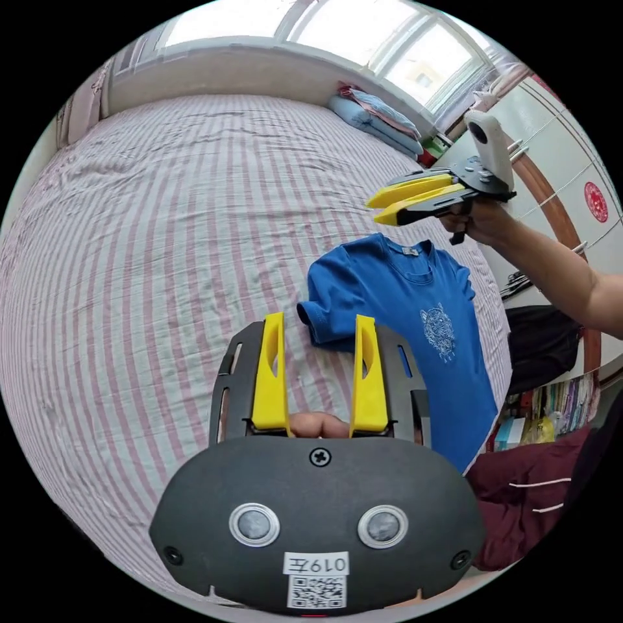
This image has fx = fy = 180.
Estimate the distance between the camera and point (x=415, y=304).
a: 18cm
b: 39cm
c: 9cm
b
whats closer to the camera point (x=473, y=298) or point (x=350, y=246)
a: point (x=350, y=246)
b: point (x=473, y=298)
a
What's the 3D distance point (x=410, y=290) to point (x=192, y=337)?
a: 44cm
b: 13cm
c: 19cm
d: 29cm
a
depth from camera for point (x=192, y=337)
a: 22cm
b: 48cm
a
Depth to point (x=410, y=290), please.
a: 78cm
b: 39cm
b
Along the viewing direction, how far away is point (x=278, y=187)?
a: 18cm
b: 9cm
c: 4cm
d: 35cm
d
What's the range from the camera to point (x=302, y=213)?
a: 17cm
b: 36cm
c: 75cm
b
